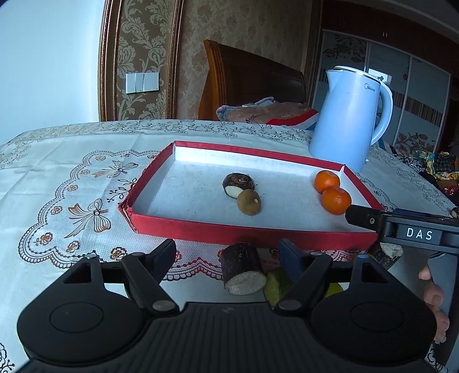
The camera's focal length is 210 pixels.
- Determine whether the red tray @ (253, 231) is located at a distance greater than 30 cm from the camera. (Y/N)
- N.
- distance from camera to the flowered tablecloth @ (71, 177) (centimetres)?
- Depth: 27.7 cm.
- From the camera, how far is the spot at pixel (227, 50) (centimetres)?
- The camera is 115.0 cm from the spot at pixel (227, 50).
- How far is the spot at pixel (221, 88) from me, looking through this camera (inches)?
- Estimated at 45.0 in.
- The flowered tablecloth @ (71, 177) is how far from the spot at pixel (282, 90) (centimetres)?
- Estimated: 199.8 cm.
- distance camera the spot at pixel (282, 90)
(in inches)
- Approximately 73.0 in.
